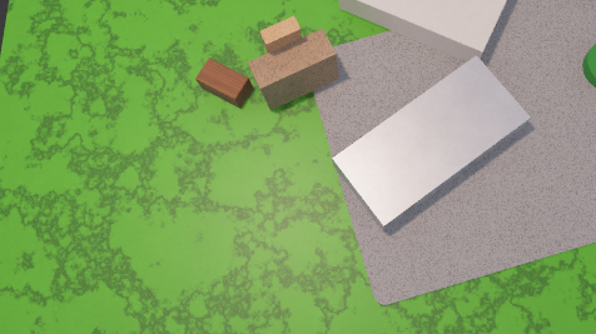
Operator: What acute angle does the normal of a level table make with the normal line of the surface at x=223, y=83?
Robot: 1°
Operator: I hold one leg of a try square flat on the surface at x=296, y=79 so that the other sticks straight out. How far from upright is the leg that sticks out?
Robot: 89°
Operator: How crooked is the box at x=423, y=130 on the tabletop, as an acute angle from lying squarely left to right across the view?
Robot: 35°
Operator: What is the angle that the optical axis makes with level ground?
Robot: 74°
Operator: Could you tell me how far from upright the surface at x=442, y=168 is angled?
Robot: 90°
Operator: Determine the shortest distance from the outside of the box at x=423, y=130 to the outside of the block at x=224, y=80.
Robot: 5.7 in
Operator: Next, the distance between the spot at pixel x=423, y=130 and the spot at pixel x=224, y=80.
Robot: 10.2 in
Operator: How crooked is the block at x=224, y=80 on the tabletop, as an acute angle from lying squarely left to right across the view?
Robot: 30°
